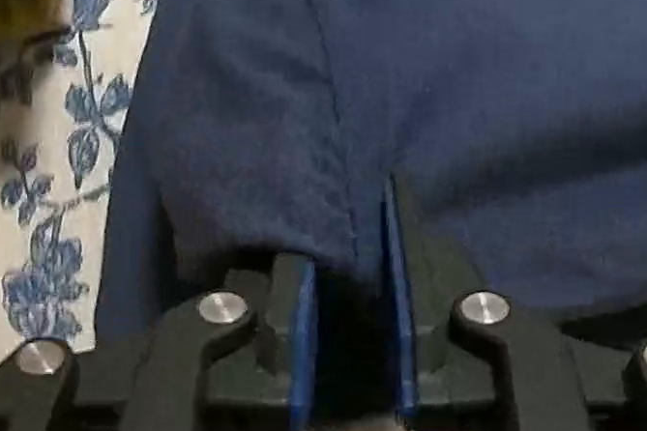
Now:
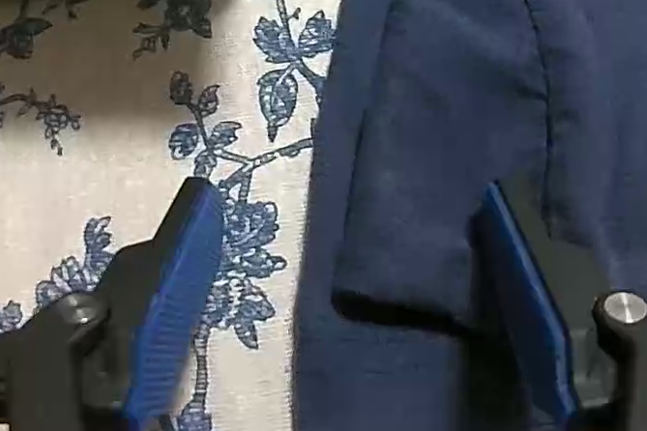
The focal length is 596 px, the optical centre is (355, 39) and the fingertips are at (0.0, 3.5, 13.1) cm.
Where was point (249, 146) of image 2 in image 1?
[60, 194]
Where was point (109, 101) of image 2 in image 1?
out of view
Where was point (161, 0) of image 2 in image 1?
out of view
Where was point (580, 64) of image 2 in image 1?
[370, 91]
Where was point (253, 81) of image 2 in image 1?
[64, 140]
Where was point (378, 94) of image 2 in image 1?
[161, 145]
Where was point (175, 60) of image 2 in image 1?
[4, 126]
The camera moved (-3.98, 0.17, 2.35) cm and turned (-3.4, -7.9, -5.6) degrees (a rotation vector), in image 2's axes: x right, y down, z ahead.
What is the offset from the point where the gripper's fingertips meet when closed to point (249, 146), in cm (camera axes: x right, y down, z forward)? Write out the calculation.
Same point in image 1: (60, 194)
Lens distortion: too large to triangulate
Depth ≈ 13.6 cm
Right of the camera = (x - centre x) * depth / focal length = (249 - 355) * 13.6 / 596 = -2.4 cm
Down from the camera = (y - centre y) * depth / focal length = (146 - 39) * 13.6 / 596 = 2.4 cm
From the fingertips = (right, down, depth) - fingertips = (-2.4, 2.4, 13.6) - (0.0, 3.5, 13.1) = (-2.4, -1.1, 0.5) cm
Between the fingers? maybe
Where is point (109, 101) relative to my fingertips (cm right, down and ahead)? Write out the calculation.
Same point in image 1: out of view, so can't triangulate
Depth ≈ 14.0 cm
Right of the camera ≈ -6.2 cm
Down from the camera ≈ 1.6 cm
From the fingertips = (right, down, depth) - fingertips = (-6.2, 1.6, 14.0) - (0.0, 3.5, 13.1) = (-6.2, -1.9, 0.9) cm
Between the fingers? no
